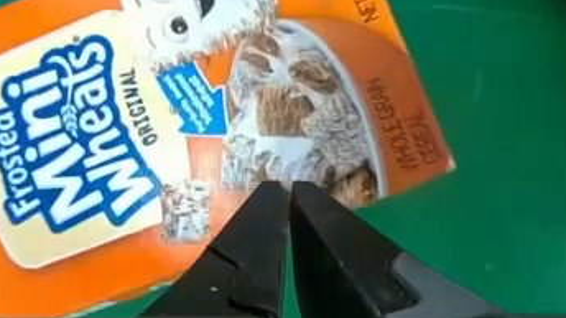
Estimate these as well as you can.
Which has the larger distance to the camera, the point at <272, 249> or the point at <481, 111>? The point at <481, 111> is more distant.
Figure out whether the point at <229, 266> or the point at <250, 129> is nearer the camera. Going with the point at <229, 266>.
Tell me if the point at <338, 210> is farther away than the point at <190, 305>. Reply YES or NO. YES
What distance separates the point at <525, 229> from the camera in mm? Maybe 148 mm.
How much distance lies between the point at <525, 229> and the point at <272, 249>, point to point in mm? ~97 mm
